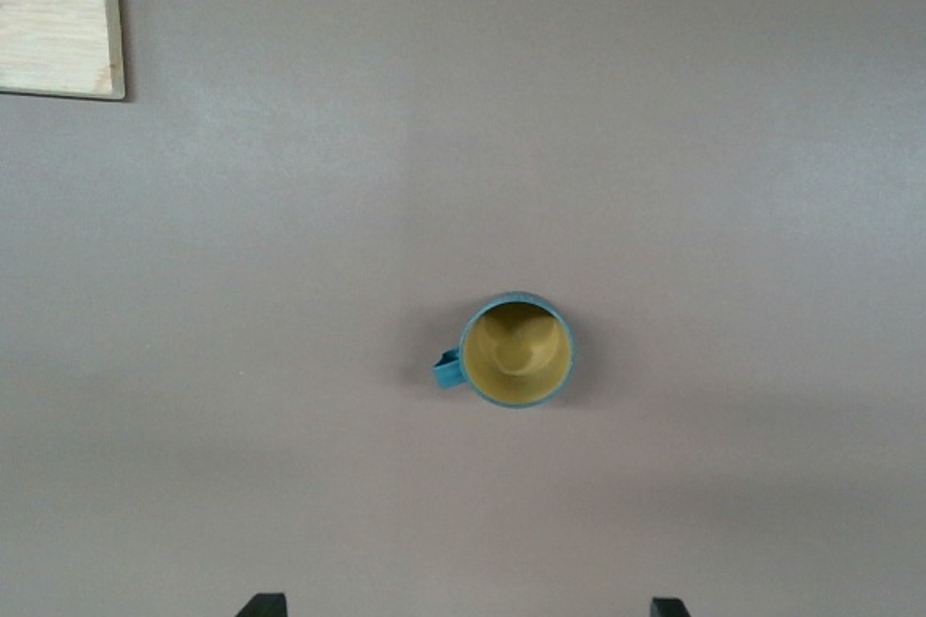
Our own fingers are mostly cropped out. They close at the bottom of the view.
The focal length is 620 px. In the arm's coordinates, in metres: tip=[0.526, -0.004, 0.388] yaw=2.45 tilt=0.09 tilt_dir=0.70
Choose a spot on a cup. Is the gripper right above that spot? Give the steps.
Cup: pixel (514, 355)
Where the gripper would land: (506, 363)
Gap right in the image ≈ 0.007 m
Gap up in the image ≈ 0.007 m
Image right, in the arm's axes = (cos(yaw), sin(yaw)) = (cos(2.45), sin(2.45)) = (-0.770, 0.638)
Image up, in the arm's axes = (-sin(yaw), cos(yaw)) = (-0.638, -0.770)
Move = gap right * image right + gap up * image up = 0.007 * (-0.770, 0.638) + 0.007 * (-0.638, -0.770) = (-0.010, -0.001) m
Goal = tip + move = (0.526, -0.004) + (-0.010, -0.001) = (0.516, -0.005) m
Distance to move = sqrt((-0.010)^2 + (-0.001)^2) = 0.010 m
Lined up (within 0.02 m)? 0.010 < 0.02, so yes
